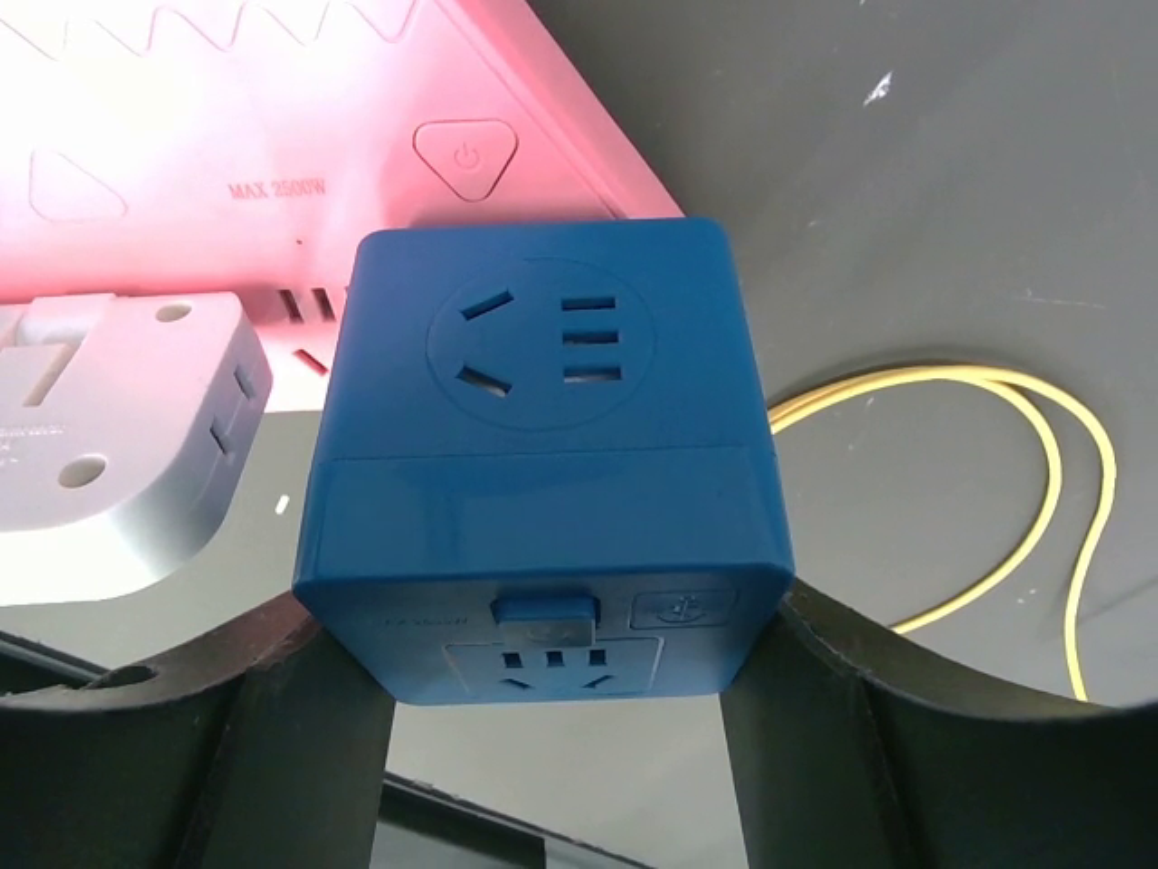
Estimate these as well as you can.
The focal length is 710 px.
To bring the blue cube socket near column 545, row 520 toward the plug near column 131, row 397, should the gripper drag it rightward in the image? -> No
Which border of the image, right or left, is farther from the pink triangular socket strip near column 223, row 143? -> Right
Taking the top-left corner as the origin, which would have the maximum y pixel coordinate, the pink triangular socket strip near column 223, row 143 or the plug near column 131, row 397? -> The plug
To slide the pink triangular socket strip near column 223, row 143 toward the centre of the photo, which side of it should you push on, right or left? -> Left
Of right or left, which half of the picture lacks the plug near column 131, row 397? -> Right
